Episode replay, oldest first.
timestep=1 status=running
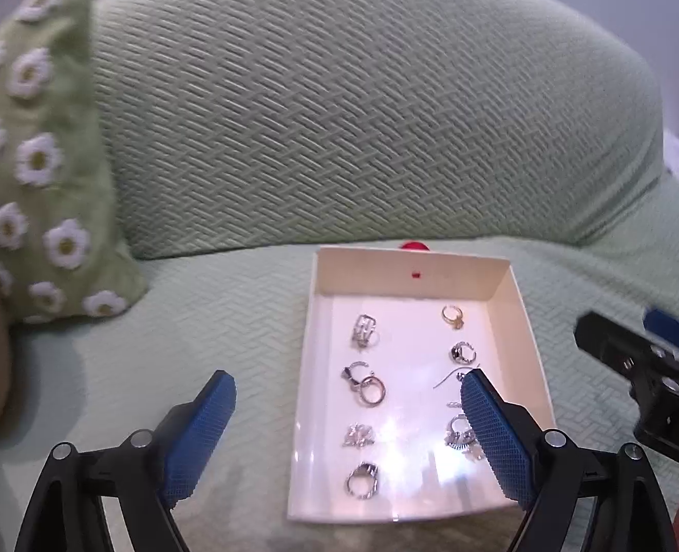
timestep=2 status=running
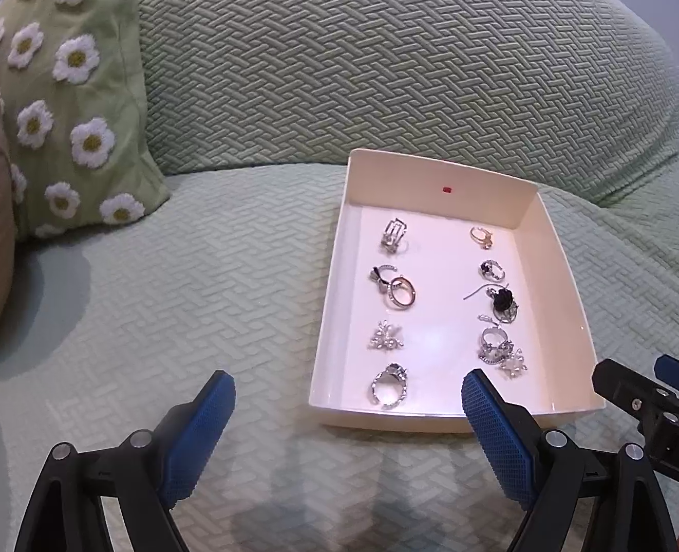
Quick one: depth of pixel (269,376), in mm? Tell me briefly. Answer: 185 mm.
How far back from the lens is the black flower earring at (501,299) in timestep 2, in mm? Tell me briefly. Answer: Its depth is about 213 mm.
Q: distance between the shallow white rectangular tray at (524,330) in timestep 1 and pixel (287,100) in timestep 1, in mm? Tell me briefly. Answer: They're about 283 mm apart.
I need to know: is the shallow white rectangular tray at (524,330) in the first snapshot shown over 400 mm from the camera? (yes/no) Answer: no
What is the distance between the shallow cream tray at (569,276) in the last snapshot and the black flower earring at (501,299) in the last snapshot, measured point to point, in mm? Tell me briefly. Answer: Just about 56 mm.
